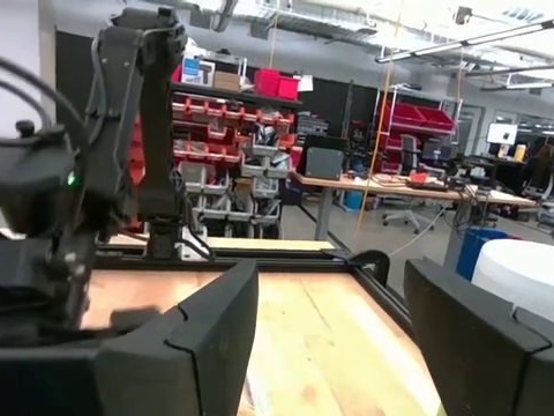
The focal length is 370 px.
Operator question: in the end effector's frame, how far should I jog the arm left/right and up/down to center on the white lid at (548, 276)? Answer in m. It's 0.161 m to the right and 0.075 m down in the gripper's frame.
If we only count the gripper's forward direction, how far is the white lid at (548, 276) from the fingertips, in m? The white lid at (548, 276): 0.122 m.
